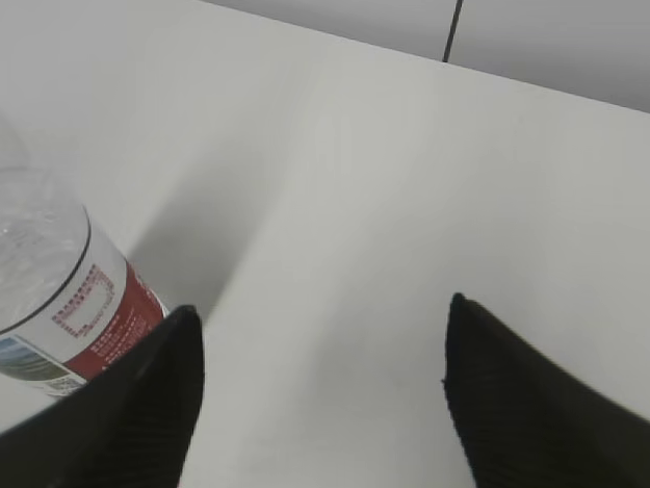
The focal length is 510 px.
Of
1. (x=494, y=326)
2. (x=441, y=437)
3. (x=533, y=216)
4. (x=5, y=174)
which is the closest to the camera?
(x=494, y=326)

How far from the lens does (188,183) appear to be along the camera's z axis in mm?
333

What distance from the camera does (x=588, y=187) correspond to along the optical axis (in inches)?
12.87

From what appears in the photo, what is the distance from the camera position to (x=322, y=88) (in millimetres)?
373

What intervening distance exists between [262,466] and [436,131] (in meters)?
0.237

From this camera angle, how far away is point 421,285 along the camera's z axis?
29.5 centimetres

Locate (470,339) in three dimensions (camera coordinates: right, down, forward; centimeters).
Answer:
(3.0, 2.0, 10.7)

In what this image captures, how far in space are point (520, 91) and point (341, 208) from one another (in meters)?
0.166

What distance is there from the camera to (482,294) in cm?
29.1

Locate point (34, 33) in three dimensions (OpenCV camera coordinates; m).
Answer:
(-0.230, -0.167, 0.404)

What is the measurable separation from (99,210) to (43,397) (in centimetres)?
11.5

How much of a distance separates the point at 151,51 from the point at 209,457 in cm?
29.9

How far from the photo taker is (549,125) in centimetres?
35.4

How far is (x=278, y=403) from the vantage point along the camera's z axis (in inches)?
10.40

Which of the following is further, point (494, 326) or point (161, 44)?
point (161, 44)

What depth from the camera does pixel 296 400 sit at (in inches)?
10.43

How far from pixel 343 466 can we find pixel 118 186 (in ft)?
0.719

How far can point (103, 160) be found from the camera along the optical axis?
1.124 feet

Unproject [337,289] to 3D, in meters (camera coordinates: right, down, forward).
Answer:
(0.007, 0.026, 0.295)

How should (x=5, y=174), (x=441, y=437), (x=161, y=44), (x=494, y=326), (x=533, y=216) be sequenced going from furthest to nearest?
(x=161, y=44) > (x=533, y=216) > (x=441, y=437) > (x=5, y=174) > (x=494, y=326)

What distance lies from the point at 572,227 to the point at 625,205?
0.040 m

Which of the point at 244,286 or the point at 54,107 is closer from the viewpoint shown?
the point at 244,286

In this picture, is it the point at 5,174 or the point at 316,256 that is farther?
the point at 316,256
